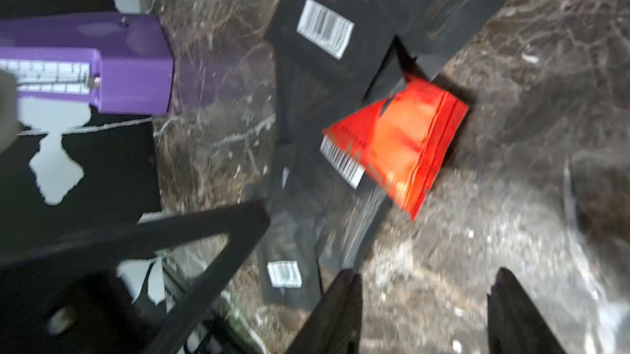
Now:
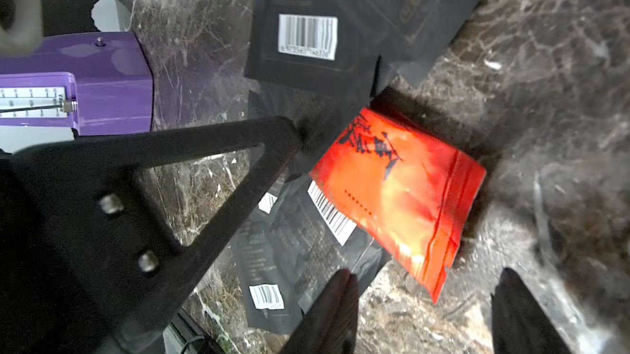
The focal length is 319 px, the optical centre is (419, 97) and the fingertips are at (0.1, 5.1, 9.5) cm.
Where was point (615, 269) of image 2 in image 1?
out of view
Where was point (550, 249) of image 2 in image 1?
[576, 230]
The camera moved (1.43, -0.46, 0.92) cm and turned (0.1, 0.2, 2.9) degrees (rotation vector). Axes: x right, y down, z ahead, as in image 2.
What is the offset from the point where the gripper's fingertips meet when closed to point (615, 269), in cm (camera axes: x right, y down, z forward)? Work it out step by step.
Match in image 1: out of view, so can't triangulate
Estimated depth ≈ 8.8 cm
Right of the camera ≈ 5.4 cm
Down from the camera ≈ 4.4 cm
From the fingertips = (right, down, depth) - fingertips = (5.4, 4.4, 8.8) - (0.1, 5.1, 9.5) = (5.3, -0.7, -0.7) cm
Would closing now pinch that exact spot? no
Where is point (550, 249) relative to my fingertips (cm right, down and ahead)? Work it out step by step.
Match in image 1: (576, 230)
Lens distortion: small
Corrected for the turn = (576, 230) rotated by (-0.1, -0.2, -2.9) degrees = (581, 222)
Shift in x = 581 - 550 = 31 px
Pixels from centre = 581 - 419 = 162 px
Depth = (focal length · move right - pixels from centre · move ahead) / shift = (319 · 1.43 - 162 · 0.92) / 31 = (456.17 - 149.04) / 31 = 307.13 / 31 = 9.9 cm
Right of the camera ≈ 4.1 cm
Down from the camera ≈ 4.4 cm
From the fingertips = (right, down, depth) - fingertips = (4.1, 4.4, 9.9) - (0.1, 5.1, 9.5) = (4.0, -0.7, 0.4) cm
Would closing now pinch that exact spot? maybe
